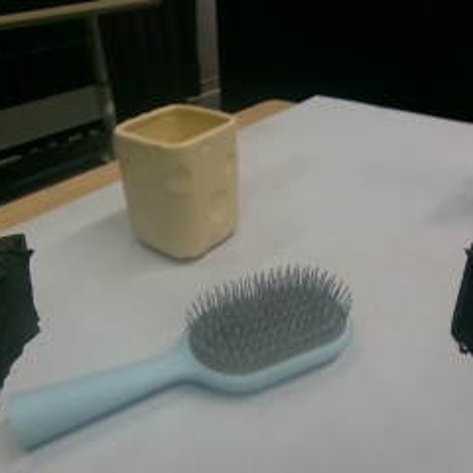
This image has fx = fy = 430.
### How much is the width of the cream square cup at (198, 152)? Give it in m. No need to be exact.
0.10 meters.

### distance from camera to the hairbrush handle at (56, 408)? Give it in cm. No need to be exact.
24 centimeters.

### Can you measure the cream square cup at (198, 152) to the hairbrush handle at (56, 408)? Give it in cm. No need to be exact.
20 centimeters.

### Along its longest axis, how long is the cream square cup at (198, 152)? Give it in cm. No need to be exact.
14 centimeters.

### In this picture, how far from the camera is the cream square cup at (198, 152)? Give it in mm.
327 millimeters.

